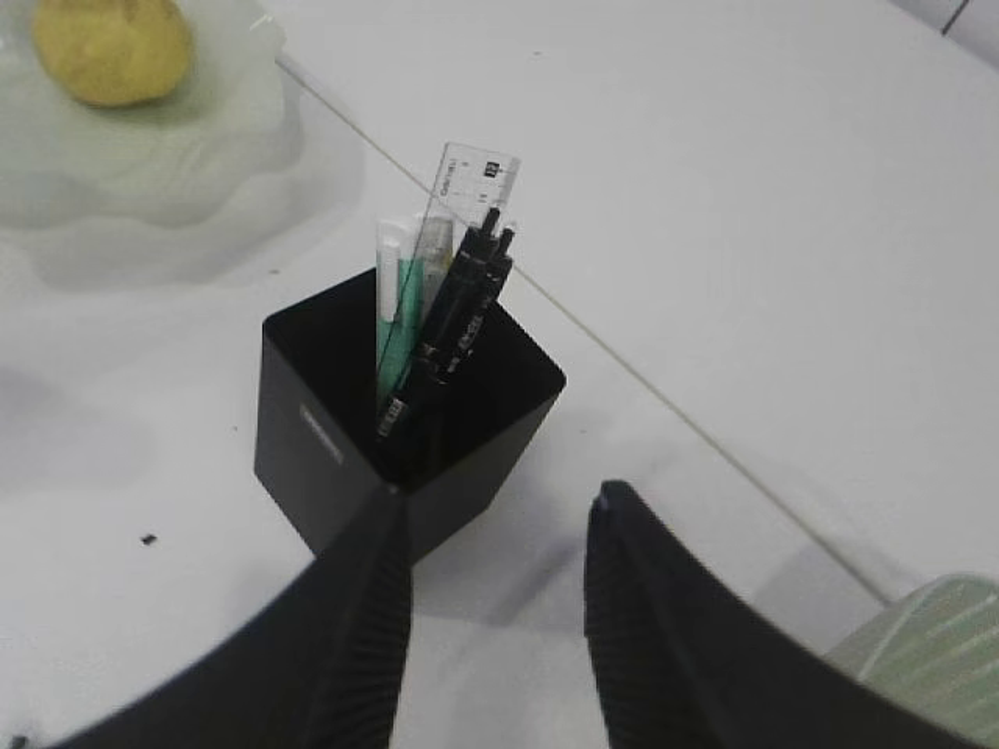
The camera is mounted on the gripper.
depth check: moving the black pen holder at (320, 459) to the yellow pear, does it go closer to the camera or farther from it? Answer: farther
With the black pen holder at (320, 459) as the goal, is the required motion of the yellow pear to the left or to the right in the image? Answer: right
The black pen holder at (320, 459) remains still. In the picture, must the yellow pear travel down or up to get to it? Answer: down
